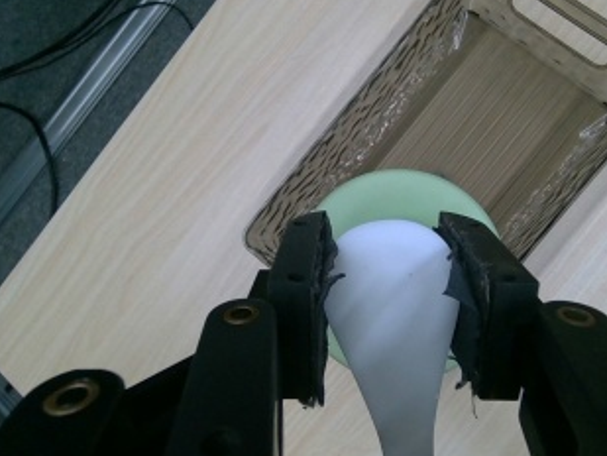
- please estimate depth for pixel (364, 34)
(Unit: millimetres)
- roughly 364 mm
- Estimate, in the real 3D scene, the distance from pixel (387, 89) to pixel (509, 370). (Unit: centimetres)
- roughly 28.3 cm
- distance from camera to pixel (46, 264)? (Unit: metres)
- roughly 0.429 m
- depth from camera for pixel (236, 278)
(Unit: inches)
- roughly 15.0 in
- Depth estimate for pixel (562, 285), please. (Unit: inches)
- roughly 12.3 in
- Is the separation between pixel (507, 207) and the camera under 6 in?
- no
